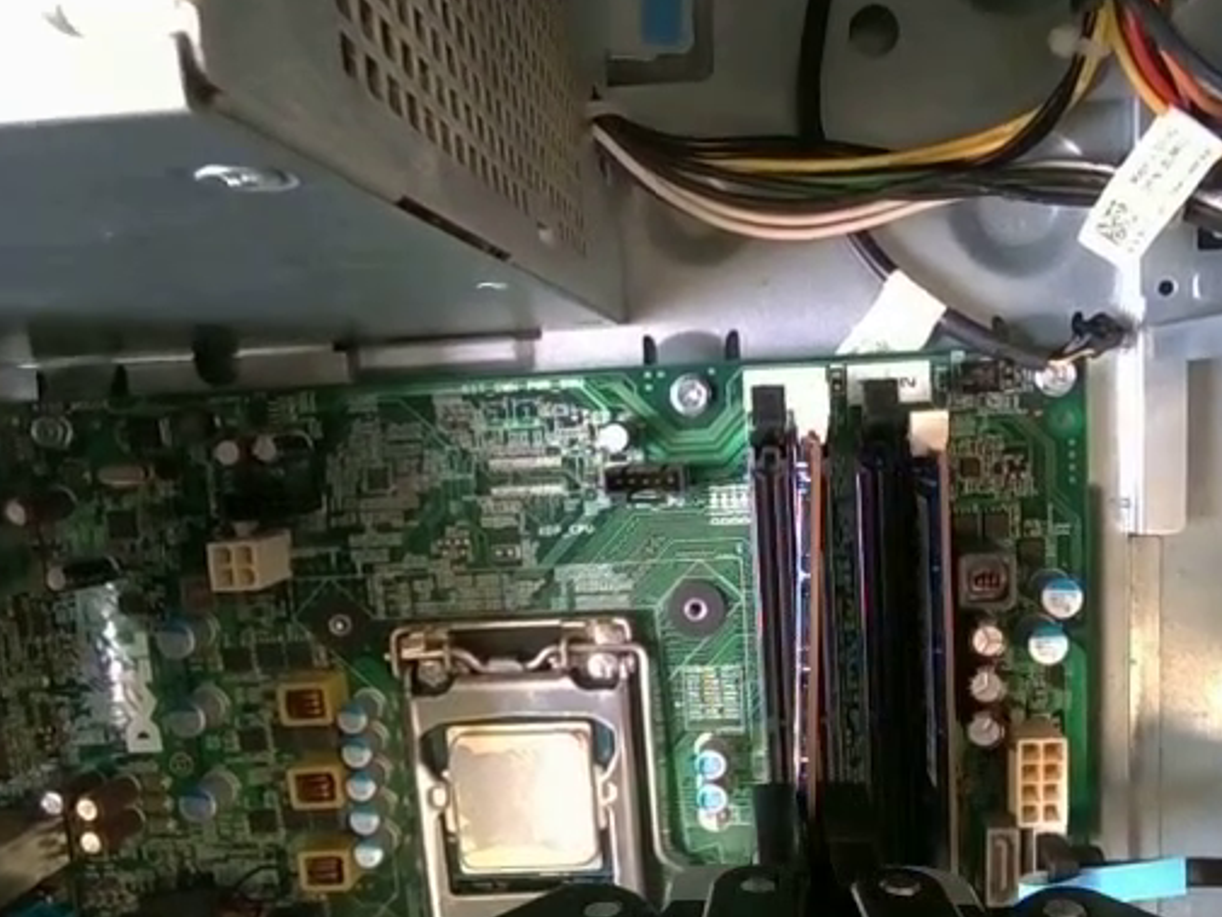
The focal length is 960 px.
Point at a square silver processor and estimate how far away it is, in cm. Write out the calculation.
Pixel: (521, 780)
Opposite edges: (519, 725), (526, 873)
Size in the image = √((526 − 519)² + (873 − 725)²) = 148 px
Actual size ≈ 3.3 cm
Depth = focal length × actual size ÷ size in the image = 960 × 3.3 ÷ 148 = 21.4 cm
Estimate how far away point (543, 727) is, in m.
0.20
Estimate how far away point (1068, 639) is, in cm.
19.6
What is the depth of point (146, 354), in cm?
19.9
